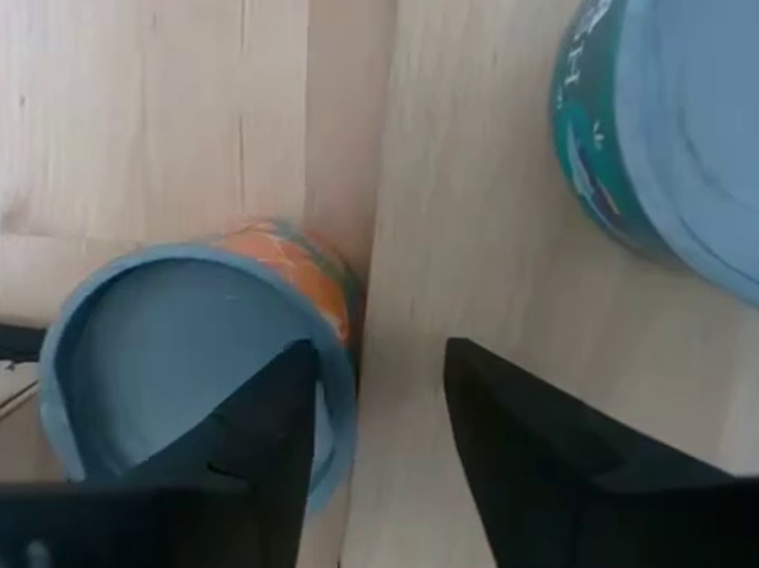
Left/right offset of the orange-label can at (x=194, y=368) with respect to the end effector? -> 3.8 cm left, roughly.
